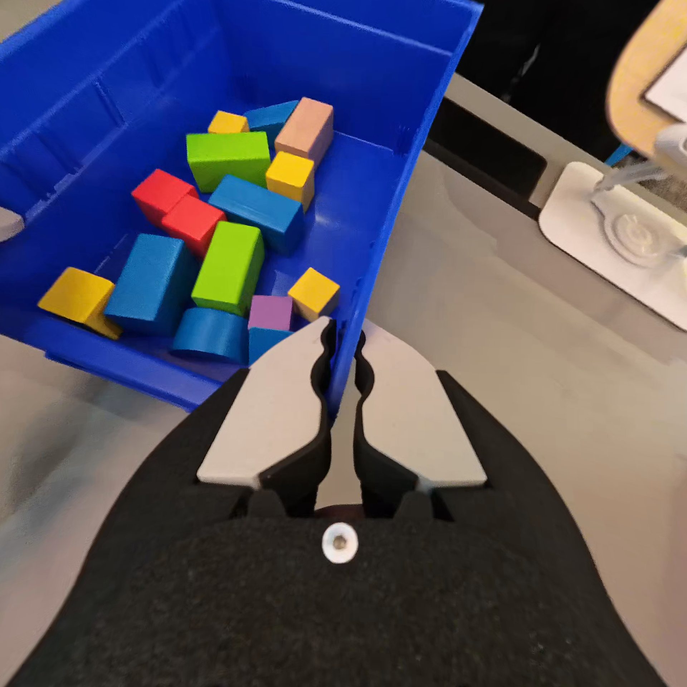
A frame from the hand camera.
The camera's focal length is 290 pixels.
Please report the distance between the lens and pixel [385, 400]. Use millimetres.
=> 83 mm.
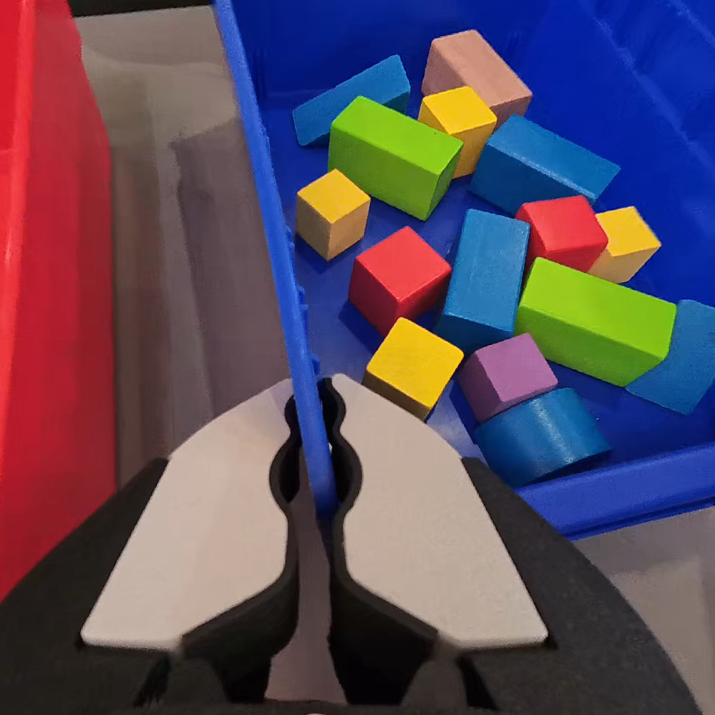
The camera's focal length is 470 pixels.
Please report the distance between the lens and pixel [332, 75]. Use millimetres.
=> 304 mm.
